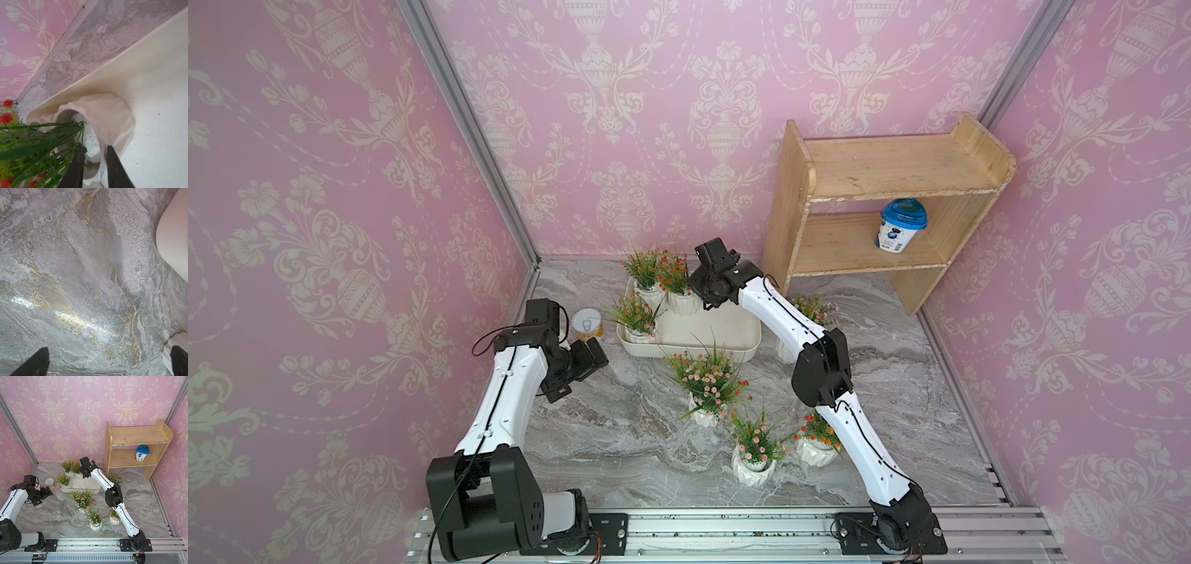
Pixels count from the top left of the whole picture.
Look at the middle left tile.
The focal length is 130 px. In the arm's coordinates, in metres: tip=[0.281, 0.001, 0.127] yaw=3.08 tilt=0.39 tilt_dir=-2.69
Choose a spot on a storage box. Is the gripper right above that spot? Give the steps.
Storage box: pixel (175, 244)
Going straight down, the gripper lands at: (86, 295)
Gap right in the picture: about 0.108 m
Gap up in the picture: about 0.071 m
Picture right, in the arm's axes = (cos(yaw), sin(yaw)) = (cos(3.08), sin(3.08)) = (-0.998, 0.062)
Picture up, in the arm's axes = (-sin(yaw), cos(yaw)) = (-0.062, -0.998)
Move = gap right * picture right + gap up * picture up = 0.108 * (-0.998, 0.062) + 0.071 * (-0.062, -0.998) = (-0.112, -0.064) m
Target = tip + move = (0.281, 0.001) + (-0.112, -0.064) = (0.169, -0.063) m
Length of the move = sqrt((-0.112)^2 + (-0.064)^2) = 0.129 m
Lined up (within 0.02 m)? 0.129 >= 0.02, so no
